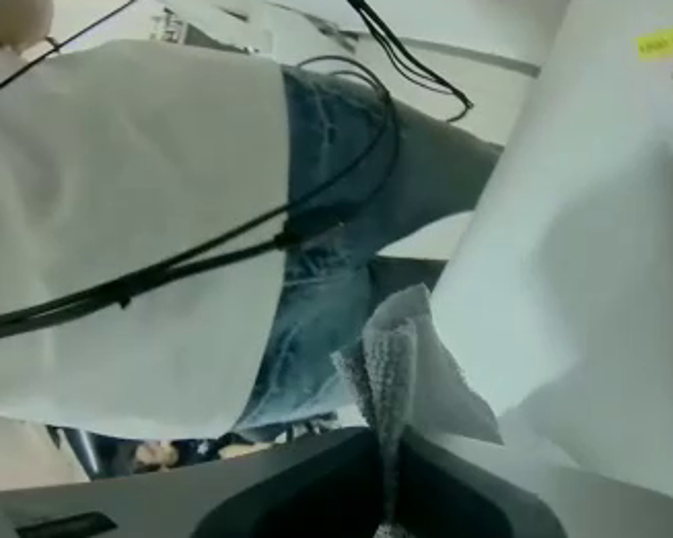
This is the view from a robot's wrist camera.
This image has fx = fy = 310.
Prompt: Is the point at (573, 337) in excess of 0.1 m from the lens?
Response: yes

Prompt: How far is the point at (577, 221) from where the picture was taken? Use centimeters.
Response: Close to 13.8 cm.

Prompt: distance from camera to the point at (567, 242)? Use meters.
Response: 0.143 m from the camera.

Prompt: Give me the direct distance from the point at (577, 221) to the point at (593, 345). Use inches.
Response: About 2.7 in apart.

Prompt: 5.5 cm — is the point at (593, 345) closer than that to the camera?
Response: no

